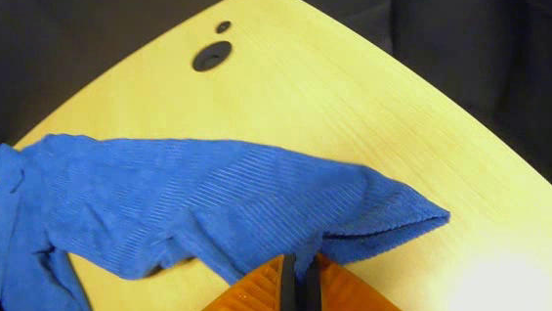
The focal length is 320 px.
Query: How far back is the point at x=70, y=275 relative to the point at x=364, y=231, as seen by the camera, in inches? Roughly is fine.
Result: approximately 3 in
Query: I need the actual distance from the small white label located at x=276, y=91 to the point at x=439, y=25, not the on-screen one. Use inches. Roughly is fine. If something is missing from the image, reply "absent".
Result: absent
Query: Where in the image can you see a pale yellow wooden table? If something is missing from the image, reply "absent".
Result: x=350, y=102
